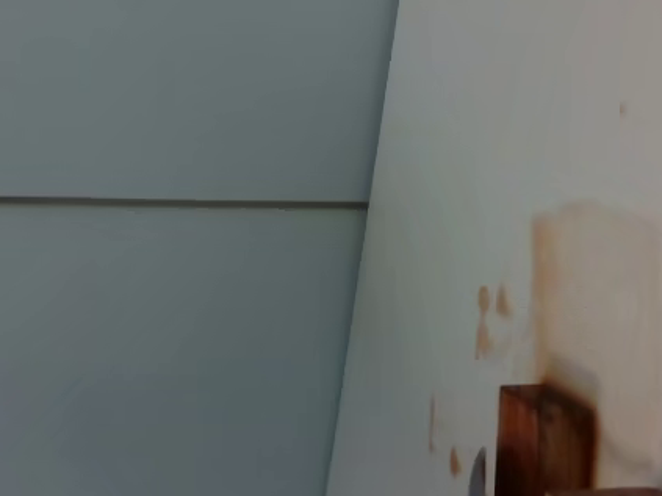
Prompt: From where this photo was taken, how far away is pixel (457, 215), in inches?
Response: 14.2 in

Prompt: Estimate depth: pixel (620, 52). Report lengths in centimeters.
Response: 25.2 cm

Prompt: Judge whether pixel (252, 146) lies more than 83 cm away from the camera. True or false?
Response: false

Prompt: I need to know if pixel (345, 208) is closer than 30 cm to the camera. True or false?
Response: false

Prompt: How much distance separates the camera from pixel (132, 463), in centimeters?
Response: 51.7 cm

